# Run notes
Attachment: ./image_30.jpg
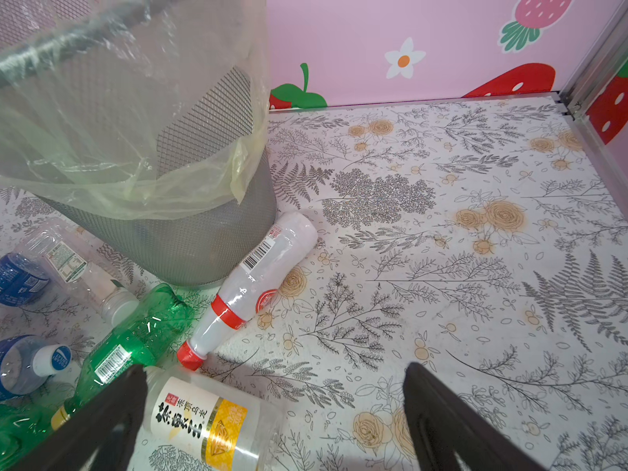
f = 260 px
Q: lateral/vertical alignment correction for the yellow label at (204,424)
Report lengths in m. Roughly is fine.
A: left 0.06 m, down 0.15 m
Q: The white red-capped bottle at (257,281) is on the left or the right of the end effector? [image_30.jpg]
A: left
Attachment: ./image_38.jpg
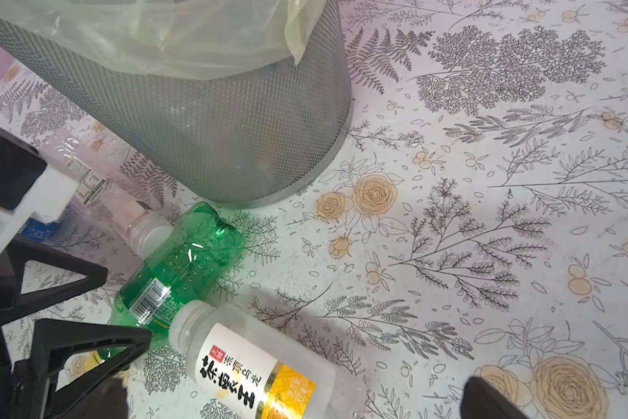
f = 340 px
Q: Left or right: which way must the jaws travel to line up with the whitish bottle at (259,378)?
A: left
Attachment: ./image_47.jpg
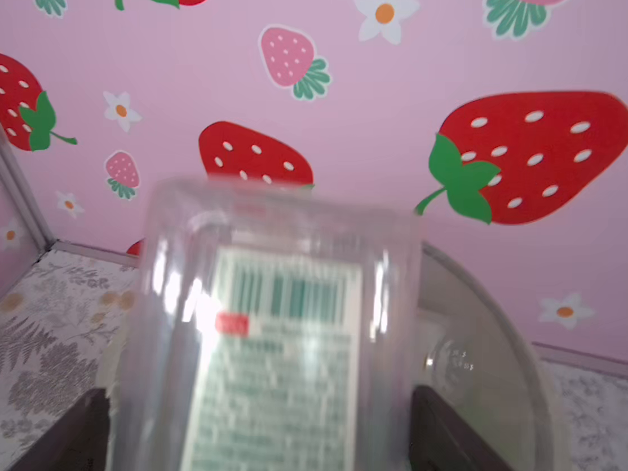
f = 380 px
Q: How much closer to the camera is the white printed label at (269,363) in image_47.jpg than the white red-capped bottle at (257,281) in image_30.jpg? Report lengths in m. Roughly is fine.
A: 0.21 m
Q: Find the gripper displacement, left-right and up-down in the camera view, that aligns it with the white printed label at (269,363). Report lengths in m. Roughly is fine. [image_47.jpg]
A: right 0.00 m, up 0.02 m
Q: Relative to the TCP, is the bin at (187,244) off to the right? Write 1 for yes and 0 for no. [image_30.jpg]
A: 0
